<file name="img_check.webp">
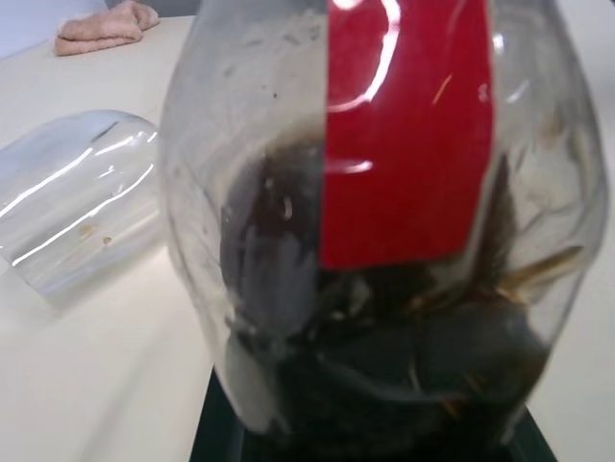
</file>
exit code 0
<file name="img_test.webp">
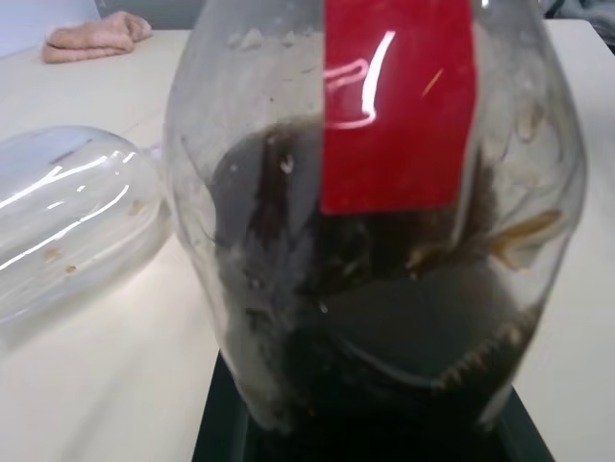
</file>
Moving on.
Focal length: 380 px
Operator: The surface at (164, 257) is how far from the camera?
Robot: 20.2 cm
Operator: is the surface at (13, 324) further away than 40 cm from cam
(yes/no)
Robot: no
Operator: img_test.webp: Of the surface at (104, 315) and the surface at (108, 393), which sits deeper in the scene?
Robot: the surface at (104, 315)
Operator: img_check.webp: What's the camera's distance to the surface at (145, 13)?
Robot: 57.5 cm
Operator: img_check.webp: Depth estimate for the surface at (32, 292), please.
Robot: 19.4 cm
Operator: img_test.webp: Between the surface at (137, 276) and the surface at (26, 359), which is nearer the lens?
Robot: the surface at (26, 359)
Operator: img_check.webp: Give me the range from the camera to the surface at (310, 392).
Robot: 6.2 cm
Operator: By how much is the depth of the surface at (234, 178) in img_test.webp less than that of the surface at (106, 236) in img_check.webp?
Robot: 5.5 cm
